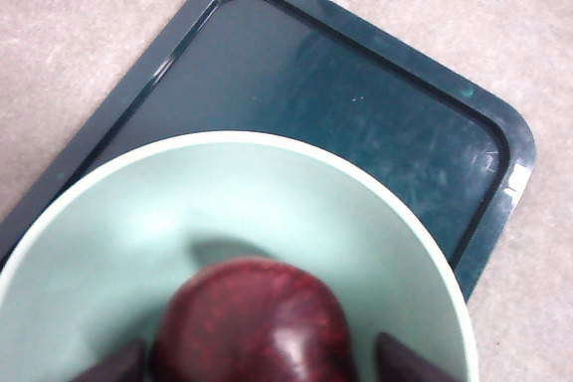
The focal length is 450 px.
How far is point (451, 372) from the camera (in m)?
0.116
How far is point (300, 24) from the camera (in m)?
0.203
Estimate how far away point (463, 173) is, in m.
0.188
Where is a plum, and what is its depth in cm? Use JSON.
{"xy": [253, 367], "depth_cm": 10.3}
